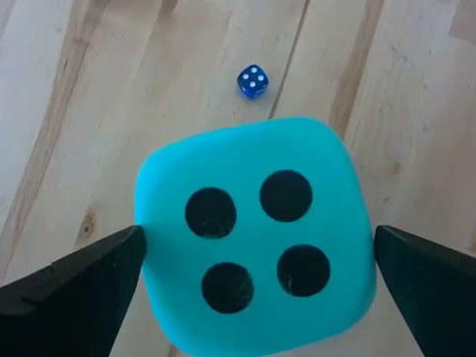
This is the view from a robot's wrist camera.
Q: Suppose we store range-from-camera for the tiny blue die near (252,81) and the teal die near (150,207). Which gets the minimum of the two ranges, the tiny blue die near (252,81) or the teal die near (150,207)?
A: the teal die
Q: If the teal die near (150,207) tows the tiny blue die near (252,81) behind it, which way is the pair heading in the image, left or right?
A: left
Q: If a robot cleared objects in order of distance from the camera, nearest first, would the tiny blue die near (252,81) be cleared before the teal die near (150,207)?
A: no
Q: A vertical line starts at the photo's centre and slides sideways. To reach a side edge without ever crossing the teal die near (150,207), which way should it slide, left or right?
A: right
